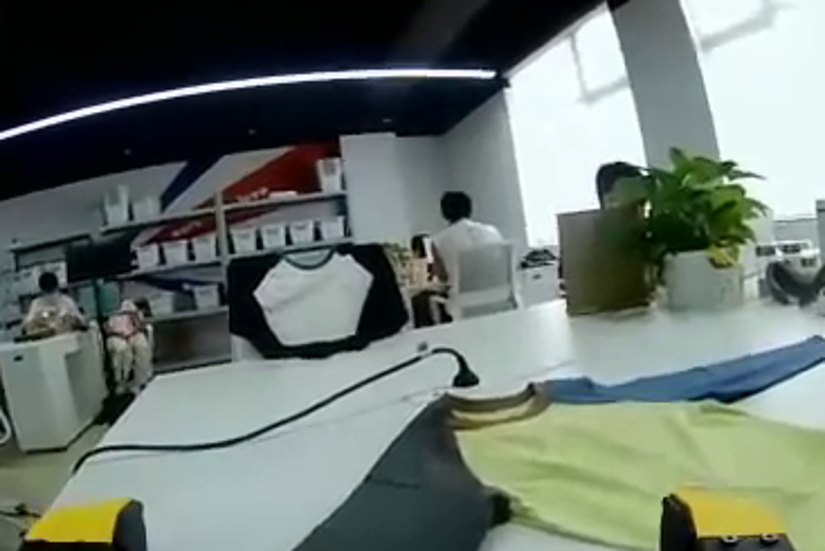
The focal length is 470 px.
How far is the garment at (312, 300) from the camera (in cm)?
128.7
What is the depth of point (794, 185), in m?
1.846
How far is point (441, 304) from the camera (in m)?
3.119
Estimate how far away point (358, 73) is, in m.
3.763
